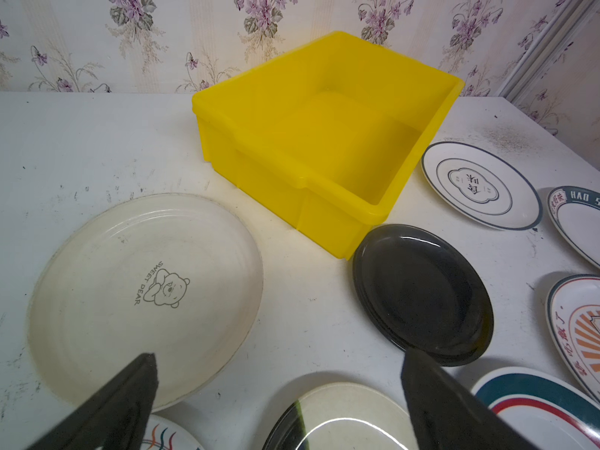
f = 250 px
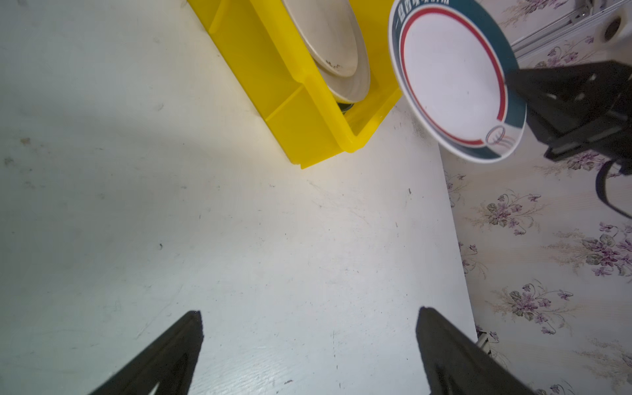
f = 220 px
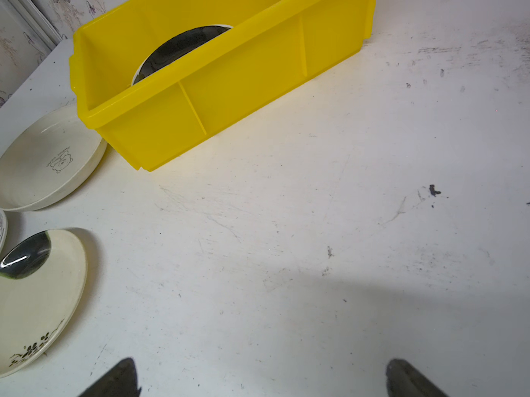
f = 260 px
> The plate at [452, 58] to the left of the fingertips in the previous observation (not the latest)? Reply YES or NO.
NO.
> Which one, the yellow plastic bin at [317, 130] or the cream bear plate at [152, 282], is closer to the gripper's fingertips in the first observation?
The cream bear plate.
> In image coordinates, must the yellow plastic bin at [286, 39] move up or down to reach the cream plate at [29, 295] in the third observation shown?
Down.
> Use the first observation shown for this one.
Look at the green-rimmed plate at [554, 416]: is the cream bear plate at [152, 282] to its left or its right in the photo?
Left.
